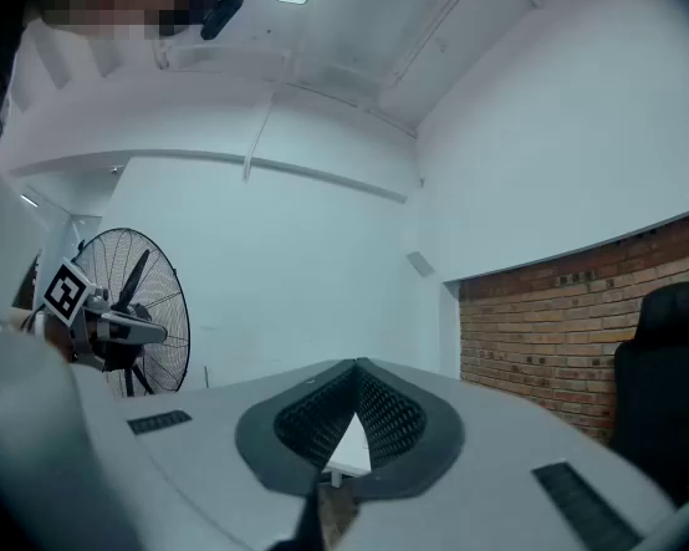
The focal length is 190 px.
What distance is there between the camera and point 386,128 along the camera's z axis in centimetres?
165.9

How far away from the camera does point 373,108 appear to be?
5.362 ft

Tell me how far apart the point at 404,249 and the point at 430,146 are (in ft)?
3.76

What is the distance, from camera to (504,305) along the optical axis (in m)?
0.98

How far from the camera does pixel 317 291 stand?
47.29 inches

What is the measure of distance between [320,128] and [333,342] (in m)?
1.74

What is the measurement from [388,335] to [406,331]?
0.15 metres

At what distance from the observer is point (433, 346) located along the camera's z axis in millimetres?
1270

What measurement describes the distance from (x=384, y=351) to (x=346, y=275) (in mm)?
601

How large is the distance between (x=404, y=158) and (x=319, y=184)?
98.0 centimetres

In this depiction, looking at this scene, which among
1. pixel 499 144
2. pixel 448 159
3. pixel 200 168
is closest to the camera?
pixel 499 144

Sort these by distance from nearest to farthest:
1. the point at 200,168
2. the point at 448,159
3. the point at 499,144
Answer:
the point at 499,144 < the point at 200,168 < the point at 448,159

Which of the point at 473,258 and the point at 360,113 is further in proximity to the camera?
the point at 360,113

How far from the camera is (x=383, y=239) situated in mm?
1445

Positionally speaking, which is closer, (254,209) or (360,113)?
(254,209)

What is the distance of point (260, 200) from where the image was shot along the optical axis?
3.906 ft

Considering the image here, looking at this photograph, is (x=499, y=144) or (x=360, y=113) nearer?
(x=499, y=144)

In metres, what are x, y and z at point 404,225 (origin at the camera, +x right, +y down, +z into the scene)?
(0.517, -0.429, 1.535)

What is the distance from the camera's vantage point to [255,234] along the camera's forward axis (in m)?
1.14

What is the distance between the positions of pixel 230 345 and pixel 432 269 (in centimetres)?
145.5

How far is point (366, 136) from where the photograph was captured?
5.058 ft

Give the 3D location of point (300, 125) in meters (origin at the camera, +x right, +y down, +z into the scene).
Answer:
(-0.404, -1.294, 1.347)

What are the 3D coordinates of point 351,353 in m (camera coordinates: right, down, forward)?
(0.040, 0.514, 1.186)
